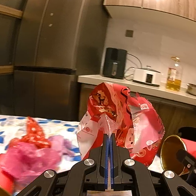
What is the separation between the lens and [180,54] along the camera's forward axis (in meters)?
1.169

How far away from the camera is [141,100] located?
6.20 inches

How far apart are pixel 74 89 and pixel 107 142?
86.8 cm

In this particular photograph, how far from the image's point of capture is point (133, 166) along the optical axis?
72 mm

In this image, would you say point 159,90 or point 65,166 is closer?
point 65,166

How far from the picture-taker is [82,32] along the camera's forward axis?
2.805ft

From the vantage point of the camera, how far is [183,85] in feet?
3.999

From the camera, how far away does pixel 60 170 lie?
0.246 m

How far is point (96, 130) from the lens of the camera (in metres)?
0.147

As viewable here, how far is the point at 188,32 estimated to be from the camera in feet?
3.513

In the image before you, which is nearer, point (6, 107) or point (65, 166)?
point (65, 166)

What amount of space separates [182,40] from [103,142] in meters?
1.572

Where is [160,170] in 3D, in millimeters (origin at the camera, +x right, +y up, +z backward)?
(170, -202, -280)

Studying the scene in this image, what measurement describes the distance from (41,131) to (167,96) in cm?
81.2

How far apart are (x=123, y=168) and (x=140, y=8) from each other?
1275mm

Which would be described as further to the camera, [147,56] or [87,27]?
[147,56]

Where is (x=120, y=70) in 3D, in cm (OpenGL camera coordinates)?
(21.6, 26.9, -120.5)

